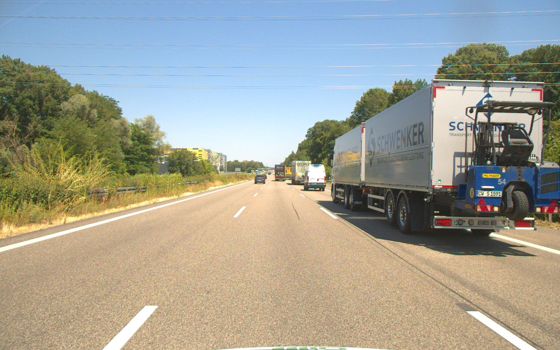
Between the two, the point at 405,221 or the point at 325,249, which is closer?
the point at 325,249

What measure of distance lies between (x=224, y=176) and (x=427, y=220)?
2554 inches

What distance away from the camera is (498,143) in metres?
9.48

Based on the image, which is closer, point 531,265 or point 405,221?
point 531,265

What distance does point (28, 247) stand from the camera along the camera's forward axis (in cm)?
967

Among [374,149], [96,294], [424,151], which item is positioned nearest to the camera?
[96,294]

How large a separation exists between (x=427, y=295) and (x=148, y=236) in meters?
7.45

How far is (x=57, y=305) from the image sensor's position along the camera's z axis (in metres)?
5.50

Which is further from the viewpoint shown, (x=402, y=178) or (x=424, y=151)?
(x=402, y=178)

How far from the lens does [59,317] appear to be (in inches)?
199

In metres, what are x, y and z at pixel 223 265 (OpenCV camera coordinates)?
(-1.05, 1.52, 8.09)

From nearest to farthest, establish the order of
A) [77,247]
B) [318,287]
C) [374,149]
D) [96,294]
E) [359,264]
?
[96,294]
[318,287]
[359,264]
[77,247]
[374,149]

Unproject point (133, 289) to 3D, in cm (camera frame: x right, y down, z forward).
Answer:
(-204, 150, 635)

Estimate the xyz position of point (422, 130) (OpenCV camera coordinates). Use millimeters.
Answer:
(3334, -954, 11376)

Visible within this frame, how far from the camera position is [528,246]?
35.4 feet

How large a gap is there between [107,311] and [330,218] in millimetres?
12491

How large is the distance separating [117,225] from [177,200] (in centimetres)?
1417

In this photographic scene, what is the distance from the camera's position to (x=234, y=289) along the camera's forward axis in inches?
250

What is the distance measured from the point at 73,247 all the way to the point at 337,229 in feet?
23.2

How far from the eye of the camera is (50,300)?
571 cm

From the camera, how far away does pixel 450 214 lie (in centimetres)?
1094

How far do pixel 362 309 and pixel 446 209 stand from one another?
6293 millimetres

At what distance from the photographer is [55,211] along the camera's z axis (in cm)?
1564
